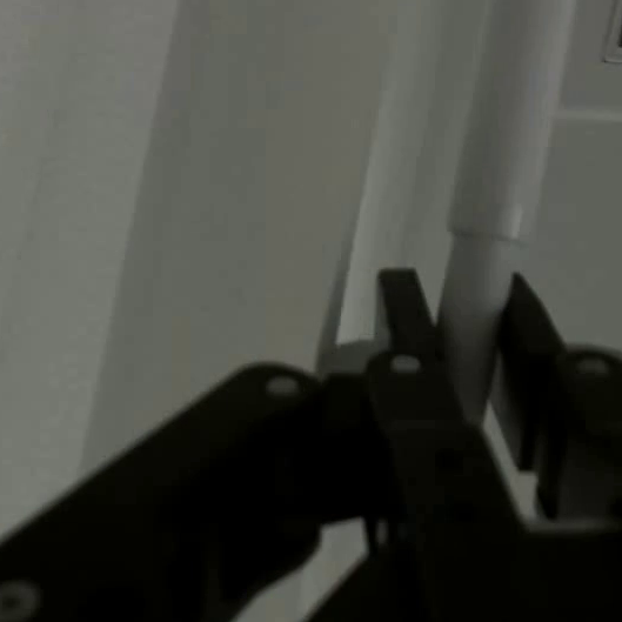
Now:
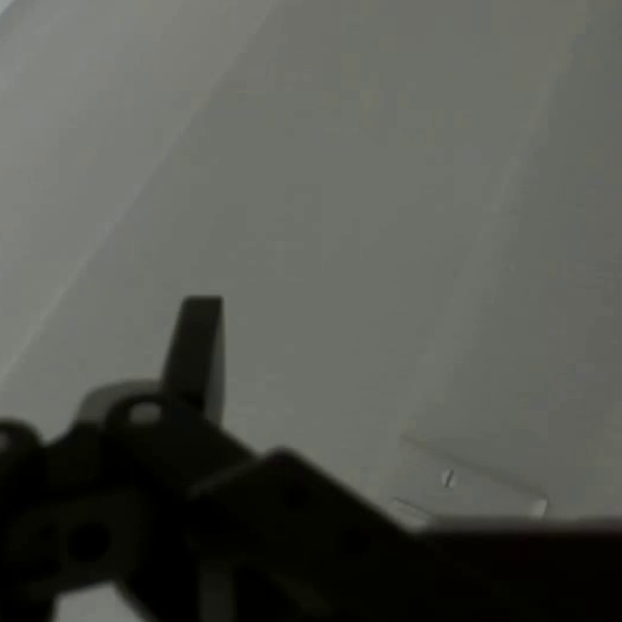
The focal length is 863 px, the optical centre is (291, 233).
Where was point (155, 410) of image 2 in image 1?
on the gripper
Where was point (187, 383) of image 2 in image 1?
on the gripper
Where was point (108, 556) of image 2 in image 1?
on the gripper
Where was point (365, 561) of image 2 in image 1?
on the gripper
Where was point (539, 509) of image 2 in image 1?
out of view
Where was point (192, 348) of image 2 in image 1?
on the gripper
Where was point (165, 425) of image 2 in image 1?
on the gripper
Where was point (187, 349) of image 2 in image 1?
on the gripper
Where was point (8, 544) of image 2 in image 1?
on the gripper
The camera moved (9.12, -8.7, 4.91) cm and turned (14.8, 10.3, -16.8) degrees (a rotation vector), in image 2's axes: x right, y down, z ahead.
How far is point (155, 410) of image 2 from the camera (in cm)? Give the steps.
Same point in image 1: it moves with the camera, so can't triangulate
Depth ≈ 11.5 cm
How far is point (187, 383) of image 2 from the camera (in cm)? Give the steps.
Same point in image 1: it moves with the camera, so can't triangulate
Depth ≈ 12.6 cm
